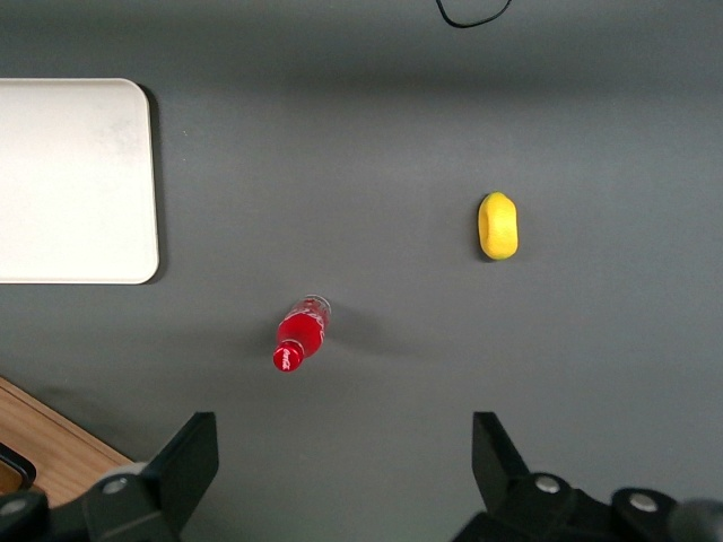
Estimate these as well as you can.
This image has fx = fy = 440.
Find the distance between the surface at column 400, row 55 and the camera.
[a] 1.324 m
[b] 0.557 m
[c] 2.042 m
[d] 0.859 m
b
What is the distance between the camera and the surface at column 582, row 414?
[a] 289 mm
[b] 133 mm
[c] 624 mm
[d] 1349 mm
c
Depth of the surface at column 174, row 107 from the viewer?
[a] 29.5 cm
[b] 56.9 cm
b
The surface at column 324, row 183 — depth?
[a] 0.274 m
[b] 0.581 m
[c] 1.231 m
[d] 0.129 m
b
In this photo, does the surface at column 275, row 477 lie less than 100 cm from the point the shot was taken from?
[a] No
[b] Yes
b
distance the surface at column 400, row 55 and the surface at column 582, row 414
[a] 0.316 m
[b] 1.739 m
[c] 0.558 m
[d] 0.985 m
c
